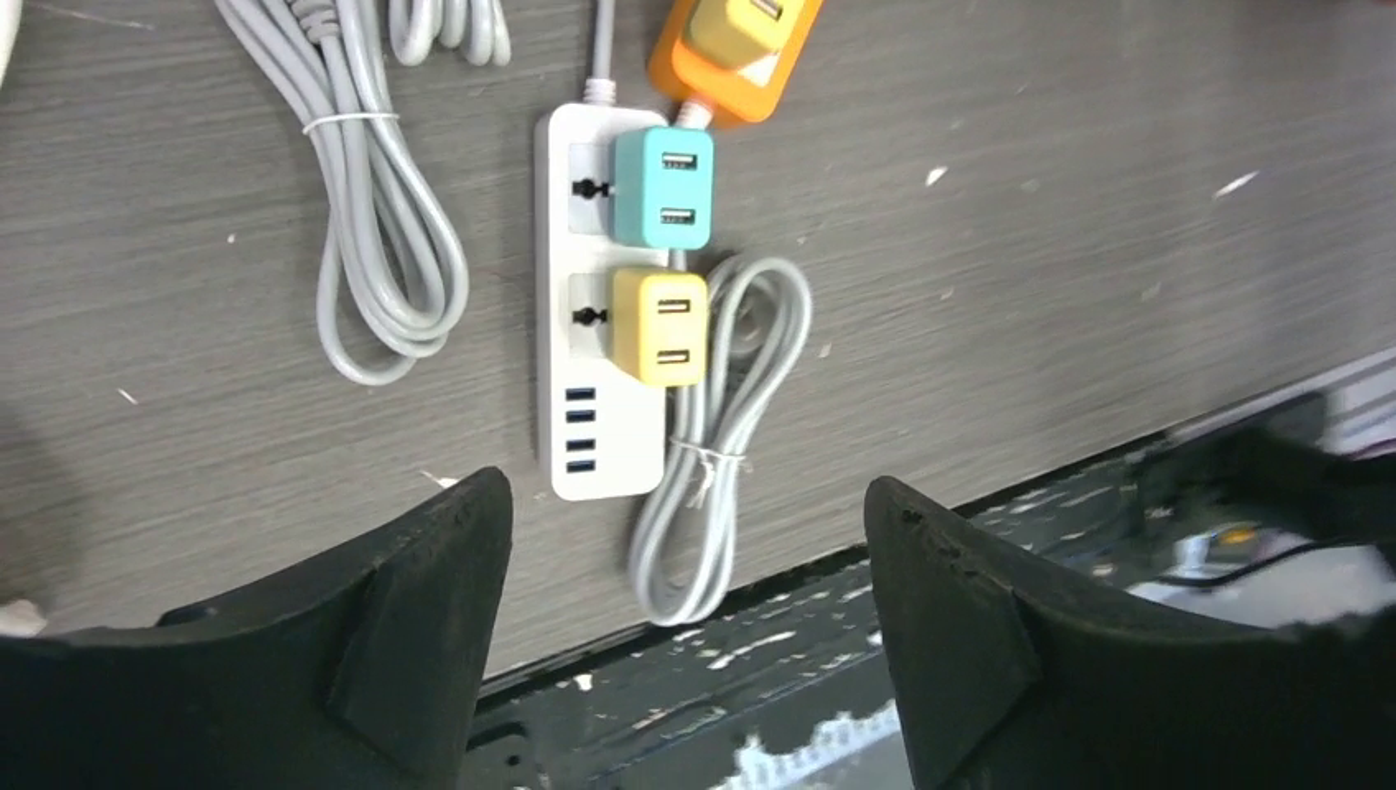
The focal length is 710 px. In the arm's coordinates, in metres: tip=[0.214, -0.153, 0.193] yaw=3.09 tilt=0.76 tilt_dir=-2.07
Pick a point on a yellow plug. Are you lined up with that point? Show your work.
Yellow plug: at (656, 295)
Going straight down, the gripper lands at: (549, 375)
Error right in the image ≈ 0.029 m
Error up in the image ≈ 0.033 m
Image right, in the arm's axes = (cos(yaw), sin(yaw)) = (cos(3.09), sin(3.09)) = (-0.999, 0.052)
Image up, in the arm's axes = (-sin(yaw), cos(yaw)) = (-0.052, -0.999)
Move = error right × image right + error up × image up = 0.029 × (-0.999, 0.052) + 0.033 × (-0.052, -0.999) = (-0.031, -0.031) m
Target = tip + move = (0.214, -0.153) + (-0.031, -0.031) = (0.183, -0.184) m
Length of the move = √((-0.031)² + (-0.031)²) = 0.044 m
Lined up (within 0.02 m)? 0.044 ≥ 0.02, so no
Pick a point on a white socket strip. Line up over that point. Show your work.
White socket strip: at (598, 410)
Going straight down, the gripper lands at: (549, 375)
Error right in the image ≈ 0.020 m
Error up in the image ≈ -0.017 m
Image right, in the arm's axes = (cos(yaw), sin(yaw)) = (cos(3.09), sin(3.09)) = (-0.999, 0.052)
Image up, in the arm's axes = (-sin(yaw), cos(yaw)) = (-0.052, -0.999)
Move = error right × image right + error up × image up = 0.020 × (-0.999, 0.052) + (-0.017) × (-0.052, -0.999) = (-0.019, 0.018) m
Target = tip + move = (0.214, -0.153) + (-0.019, 0.018) = (0.195, -0.135) m
Length of the move = √((-0.019)² + 0.018²) = 0.026 m
Lined up before moving (within 0.02 m)? 0.026 ≥ 0.02, so no
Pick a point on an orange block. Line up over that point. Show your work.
Orange block: at (743, 91)
Going straight down, the gripper lands at: (549, 375)
Error right in the image ≈ 0.081 m
Error up in the image ≈ 0.111 m
Image right, in the arm's axes = (cos(yaw), sin(yaw)) = (cos(3.09), sin(3.09)) = (-0.999, 0.052)
Image up, in the arm's axes = (-sin(yaw), cos(yaw)) = (-0.052, -0.999)
Move = error right × image right + error up × image up = 0.081 × (-0.999, 0.052) + 0.111 × (-0.052, -0.999) = (-0.087, -0.107) m
Target = tip + move = (0.214, -0.153) + (-0.087, -0.107) = (0.127, -0.260) m
Length of the move = √((-0.087)² + (-0.107)²) = 0.138 m
Lined up before moving (within 0.02 m)? 0.138 ≥ 0.02, so no
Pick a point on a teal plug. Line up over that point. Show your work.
Teal plug: at (660, 196)
Going straight down, the gripper lands at: (549, 375)
Error right in the image ≈ 0.032 m
Error up in the image ≈ 0.066 m
Image right, in the arm's axes = (cos(yaw), sin(yaw)) = (cos(3.09), sin(3.09)) = (-0.999, 0.052)
Image up, in the arm's axes = (-sin(yaw), cos(yaw)) = (-0.052, -0.999)
Move = error right × image right + error up × image up = 0.032 × (-0.999, 0.052) + 0.066 × (-0.052, -0.999) = (-0.035, -0.064) m
Target = tip + move = (0.214, -0.153) + (-0.035, -0.064) = (0.179, -0.217) m
Length of the move = √((-0.035)² + (-0.064)²) = 0.073 m
Lined up before moving (within 0.02 m)? 0.073 ≥ 0.02, so no
